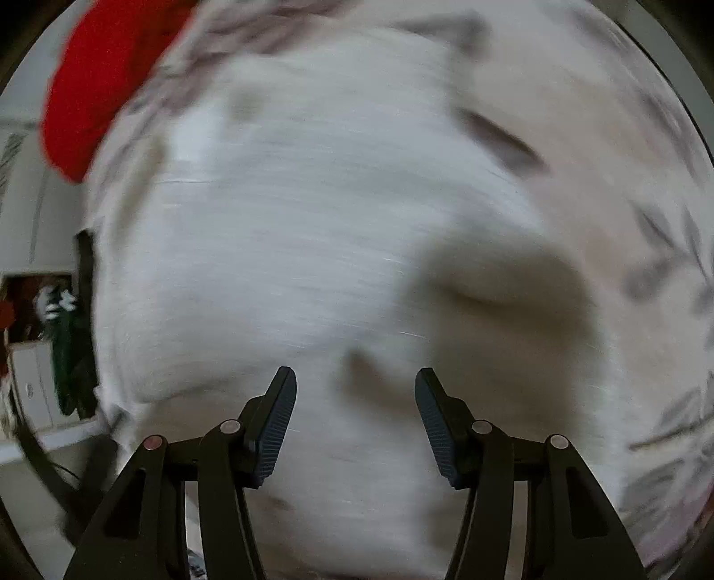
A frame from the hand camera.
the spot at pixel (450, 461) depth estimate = 6.7 cm
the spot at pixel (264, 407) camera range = 8.7 cm
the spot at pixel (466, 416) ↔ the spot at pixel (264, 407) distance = 6.7 cm
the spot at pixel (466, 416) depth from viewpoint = 7.7 cm
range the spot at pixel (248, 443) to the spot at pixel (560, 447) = 9.4 cm
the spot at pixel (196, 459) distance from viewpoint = 6.1 cm
